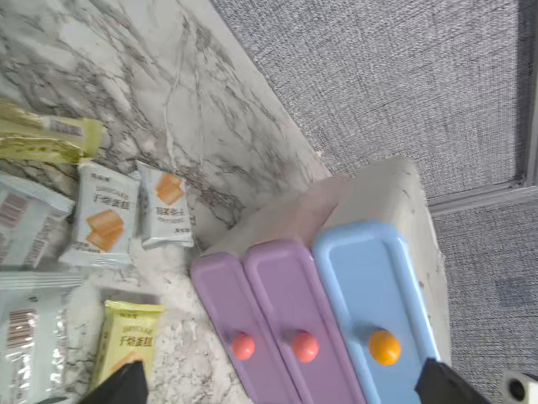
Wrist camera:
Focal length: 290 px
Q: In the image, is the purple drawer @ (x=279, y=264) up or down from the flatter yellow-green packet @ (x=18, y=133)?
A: down
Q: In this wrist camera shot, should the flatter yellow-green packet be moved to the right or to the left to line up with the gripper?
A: right
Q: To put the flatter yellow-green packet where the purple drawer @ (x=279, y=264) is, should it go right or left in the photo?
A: right
